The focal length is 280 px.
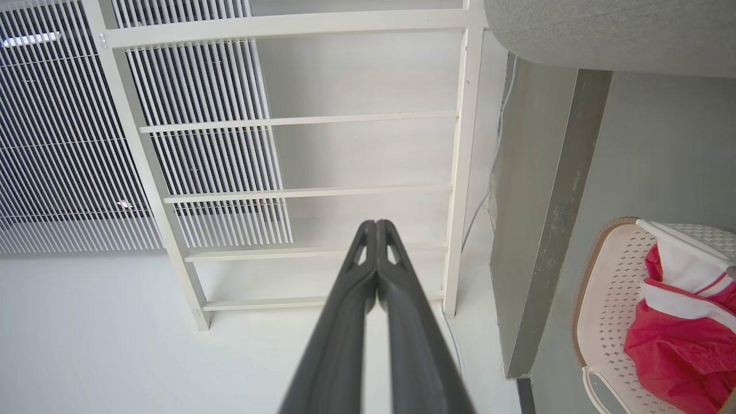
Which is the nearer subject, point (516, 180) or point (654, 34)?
point (654, 34)

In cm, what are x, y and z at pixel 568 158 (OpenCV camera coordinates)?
(44.7, -10.6, 62.0)

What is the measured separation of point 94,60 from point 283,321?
90.6 centimetres

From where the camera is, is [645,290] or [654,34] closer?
[654,34]

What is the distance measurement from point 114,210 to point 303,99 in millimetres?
753

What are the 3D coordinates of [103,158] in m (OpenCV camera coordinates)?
(-0.803, -0.145, 0.820)

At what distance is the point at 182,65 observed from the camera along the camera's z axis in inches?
26.17

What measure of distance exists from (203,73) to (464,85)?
2.068 ft

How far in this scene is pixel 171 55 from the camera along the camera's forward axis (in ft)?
2.152

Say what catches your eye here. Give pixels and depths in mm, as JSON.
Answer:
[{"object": "basket", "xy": [603, 298], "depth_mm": 459}]

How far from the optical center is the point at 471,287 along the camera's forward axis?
100.3 centimetres

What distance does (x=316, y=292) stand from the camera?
0.969 m

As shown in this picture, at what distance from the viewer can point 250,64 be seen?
2.202ft

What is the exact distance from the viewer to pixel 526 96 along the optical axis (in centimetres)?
65.1

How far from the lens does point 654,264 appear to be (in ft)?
1.319

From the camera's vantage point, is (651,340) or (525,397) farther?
(525,397)

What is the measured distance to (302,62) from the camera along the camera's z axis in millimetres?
775

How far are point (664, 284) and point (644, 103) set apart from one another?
286mm
